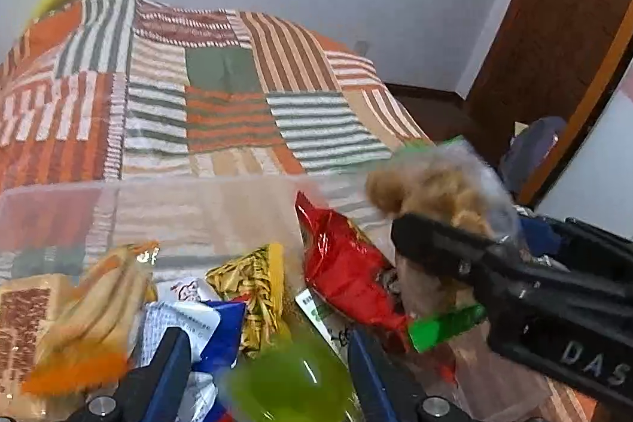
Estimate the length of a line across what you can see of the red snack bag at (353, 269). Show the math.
Actual span ≈ 3.6 cm
Edges: (324, 299), (376, 247)
Span in pixels = √((376 - 324)² + (299 - 247)²) = 74 px
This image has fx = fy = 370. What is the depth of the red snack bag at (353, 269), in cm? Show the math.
Depth = focal length · actual span / span in pixels = 370 · 3.6 / 74 = 18.0 cm
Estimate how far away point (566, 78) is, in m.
1.260
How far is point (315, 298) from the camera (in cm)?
19.0
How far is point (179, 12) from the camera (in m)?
0.546
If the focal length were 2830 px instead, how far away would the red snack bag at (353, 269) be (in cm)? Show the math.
Depth = focal length · actual span / span in pixels = 2830 · 3.6 / 74 = 137.7 cm
